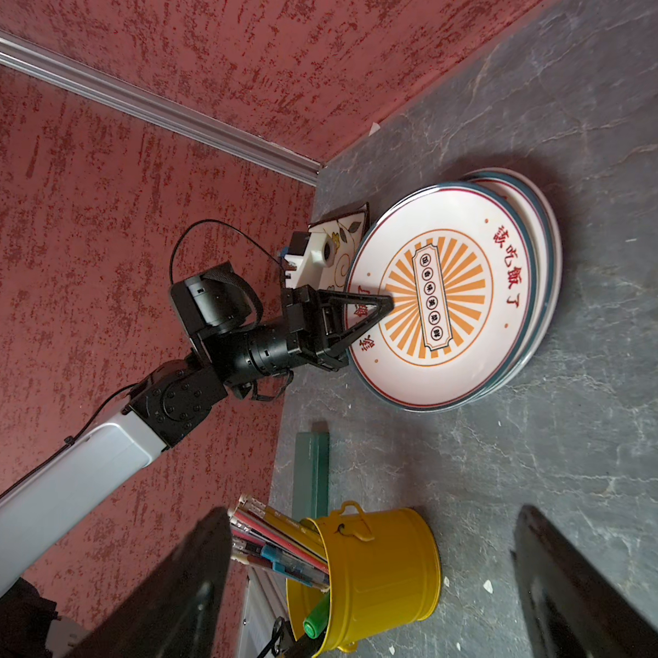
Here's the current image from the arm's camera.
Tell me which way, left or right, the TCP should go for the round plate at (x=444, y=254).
Right.
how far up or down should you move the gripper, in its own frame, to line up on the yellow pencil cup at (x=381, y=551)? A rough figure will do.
Down by 22 centimeters.
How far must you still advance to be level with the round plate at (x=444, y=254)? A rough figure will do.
29 centimeters.
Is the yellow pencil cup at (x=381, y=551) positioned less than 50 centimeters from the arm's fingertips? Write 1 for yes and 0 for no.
1
